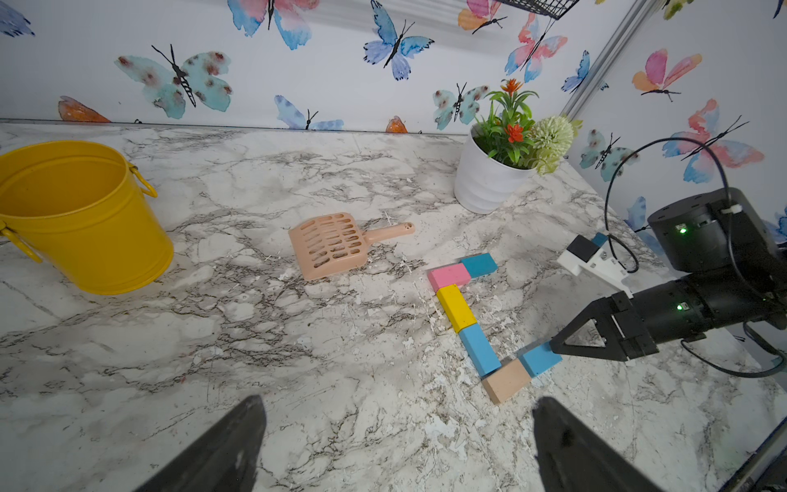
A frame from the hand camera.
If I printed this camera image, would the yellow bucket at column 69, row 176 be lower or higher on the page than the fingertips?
Higher.
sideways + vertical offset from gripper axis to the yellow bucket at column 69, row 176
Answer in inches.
Left by 12.8 in, up by 1.0 in.
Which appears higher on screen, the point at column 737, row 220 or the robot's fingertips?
The point at column 737, row 220.
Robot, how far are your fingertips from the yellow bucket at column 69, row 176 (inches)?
15.4 in.
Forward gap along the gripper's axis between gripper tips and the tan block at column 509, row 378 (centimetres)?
17.0 cm.
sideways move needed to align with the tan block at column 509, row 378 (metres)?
Right by 0.136 m.
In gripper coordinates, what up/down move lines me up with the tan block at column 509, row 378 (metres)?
Down by 0.191 m.
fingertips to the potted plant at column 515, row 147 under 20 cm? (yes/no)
No.
